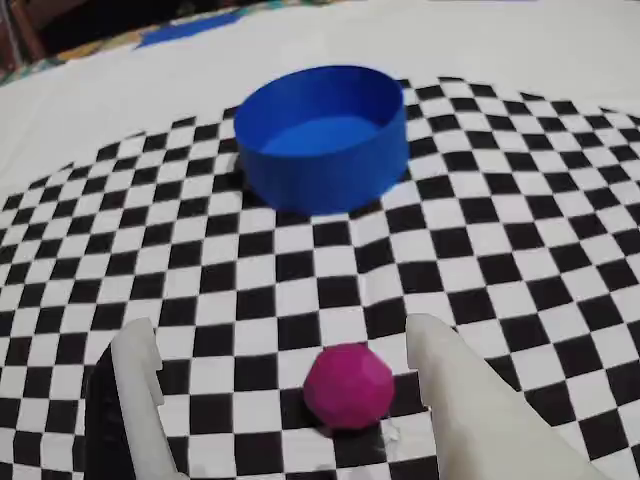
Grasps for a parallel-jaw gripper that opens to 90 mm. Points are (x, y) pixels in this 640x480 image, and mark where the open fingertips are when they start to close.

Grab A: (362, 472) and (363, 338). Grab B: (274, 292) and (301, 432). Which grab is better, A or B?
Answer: A

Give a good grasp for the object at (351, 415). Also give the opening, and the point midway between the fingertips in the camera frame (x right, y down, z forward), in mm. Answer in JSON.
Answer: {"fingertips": [[280, 413], [420, 388]], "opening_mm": 56, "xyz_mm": [-4, 65, 207]}

